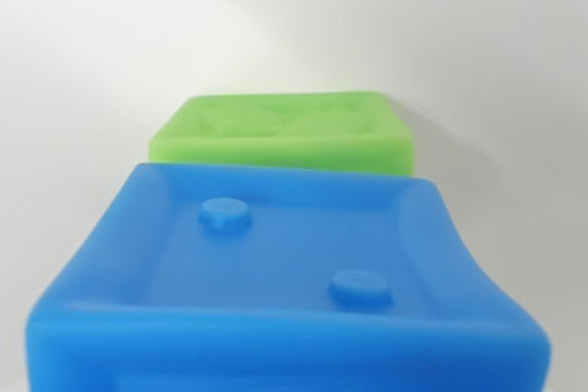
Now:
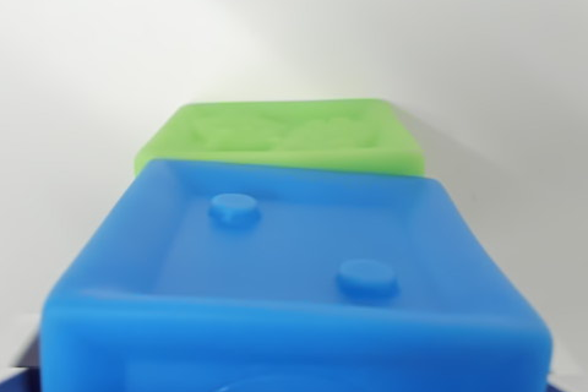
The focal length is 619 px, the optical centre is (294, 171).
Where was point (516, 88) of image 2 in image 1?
[503, 82]
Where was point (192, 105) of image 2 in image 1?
[199, 97]
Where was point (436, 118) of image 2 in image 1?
[428, 110]
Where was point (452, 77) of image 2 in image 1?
[443, 72]
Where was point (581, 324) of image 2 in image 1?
[565, 305]
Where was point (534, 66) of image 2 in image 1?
[520, 61]
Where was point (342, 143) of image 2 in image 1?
[339, 131]
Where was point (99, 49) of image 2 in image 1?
[112, 44]
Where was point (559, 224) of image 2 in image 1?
[543, 211]
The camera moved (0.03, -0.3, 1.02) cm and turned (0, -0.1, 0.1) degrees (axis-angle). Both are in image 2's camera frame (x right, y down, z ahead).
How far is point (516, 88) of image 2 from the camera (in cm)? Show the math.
Same point in image 1: (503, 82)
Lens distortion: small
Corrected for the turn = (503, 82) rotated by (0, 0.1, -0.1) degrees = (504, 82)
Parallax in x = 504 − 516 = -12 px
Pixels from centre = 504 − 294 = 210 px
Depth = (focal length × move right − pixels from centre × move ahead) / parallax = (619 × 0.03 − 210 × 1.02) / (-12) = (18.57 − 214.2) / (-12) = -195.63 / (-12) = 16.3 cm
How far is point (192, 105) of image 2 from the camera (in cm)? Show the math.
Same point in image 1: (199, 97)
Lens distortion: small
Corrected for the turn = (199, 97) rotated by (0, 0.1, -0.1) degrees = (200, 97)
Parallax in x = 200 − 192 = 8 px, too small to triangulate
Depth by eye ≈ 15.1 cm
